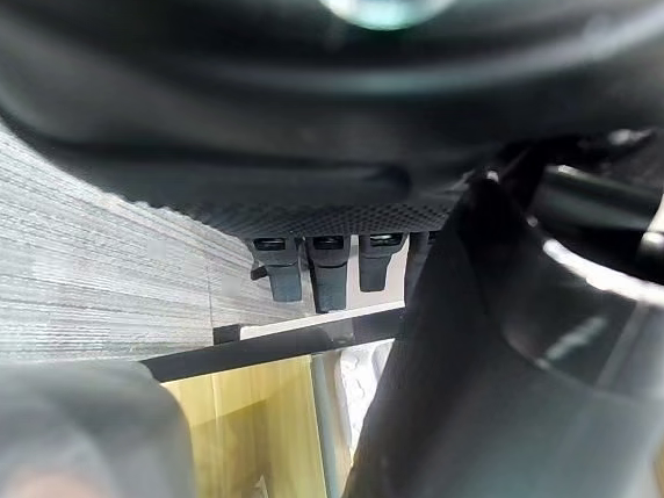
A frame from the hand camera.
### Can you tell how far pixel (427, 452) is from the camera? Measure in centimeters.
6.8 cm from the camera.

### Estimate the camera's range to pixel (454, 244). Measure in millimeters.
It's roughly 62 mm from the lens.

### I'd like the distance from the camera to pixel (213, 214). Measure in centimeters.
It's roughly 7.6 cm from the lens.

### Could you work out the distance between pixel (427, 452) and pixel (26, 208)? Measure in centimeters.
It's about 78.3 cm.

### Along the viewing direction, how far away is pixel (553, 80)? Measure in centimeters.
Its depth is about 4.8 cm.

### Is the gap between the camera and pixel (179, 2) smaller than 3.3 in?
Yes.

